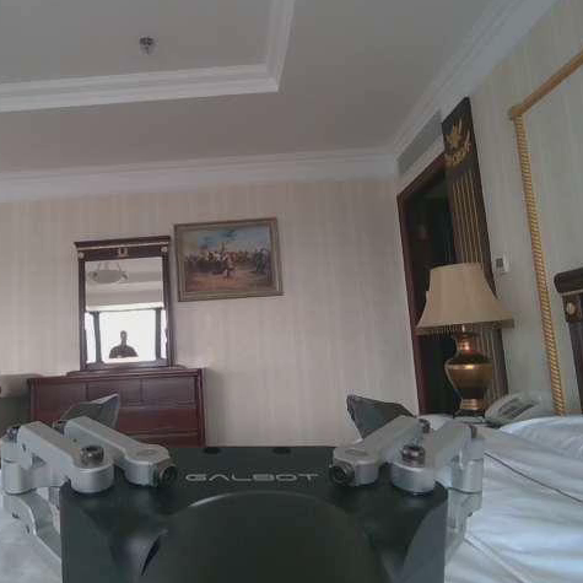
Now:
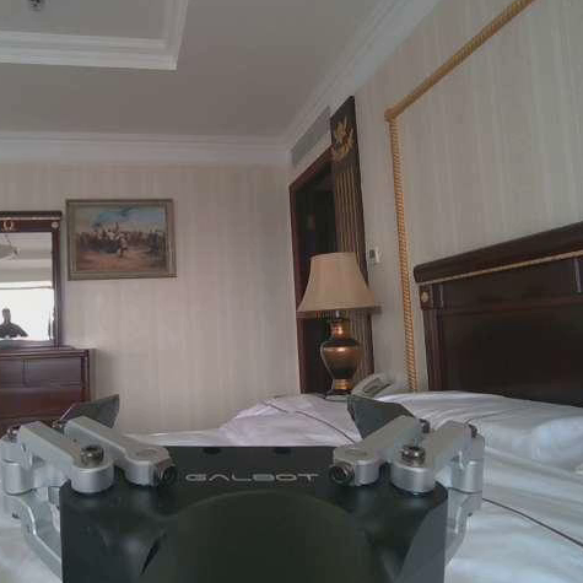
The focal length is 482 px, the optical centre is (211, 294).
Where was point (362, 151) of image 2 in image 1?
[482, 154]
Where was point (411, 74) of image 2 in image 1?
[540, 66]
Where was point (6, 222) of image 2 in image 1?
[120, 249]
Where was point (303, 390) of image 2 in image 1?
[423, 410]
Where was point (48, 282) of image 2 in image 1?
[161, 304]
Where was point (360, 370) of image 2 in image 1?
[491, 389]
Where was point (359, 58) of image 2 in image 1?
[473, 56]
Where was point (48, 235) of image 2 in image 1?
[158, 259]
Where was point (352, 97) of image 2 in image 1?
[467, 98]
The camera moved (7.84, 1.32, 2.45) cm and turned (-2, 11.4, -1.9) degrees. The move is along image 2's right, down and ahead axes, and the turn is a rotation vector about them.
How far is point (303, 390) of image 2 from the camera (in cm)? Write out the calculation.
Match in image 1: (423, 410)
Lens distortion: small
Without the rotation = (423, 410) rotated by (2, -11.4, 1.9) degrees = (312, 391)
Parallax in x = 312 − 303 = 9 px, too small to triangulate
Estimated depth ≈ 365.9 cm
